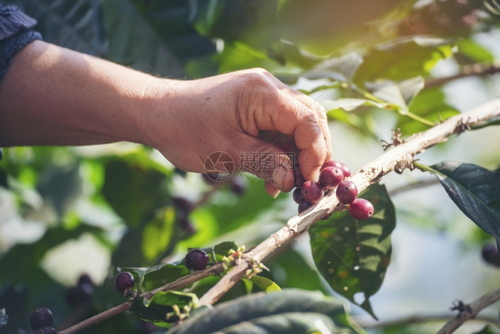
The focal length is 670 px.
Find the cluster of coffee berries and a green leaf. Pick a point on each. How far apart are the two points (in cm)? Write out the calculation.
Cluster of coffee berries: pixel (330, 184), depth ≈ 37.2 cm
Green leaf: pixel (356, 248), depth ≈ 42.4 cm
Offset across the image ≈ 4.8 cm
Depth offset = 42.4 - 37.2 = 5.2 cm
Distance = sqrt(offset across the image^2 + depth offset^2) = sqrt(4.8^2 + 5.2^2) = 7.1 cm
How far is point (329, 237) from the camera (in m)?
0.423
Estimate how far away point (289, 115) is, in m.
0.382
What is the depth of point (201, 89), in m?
0.403
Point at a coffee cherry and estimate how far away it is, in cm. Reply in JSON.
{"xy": [338, 166], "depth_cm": 39.1}
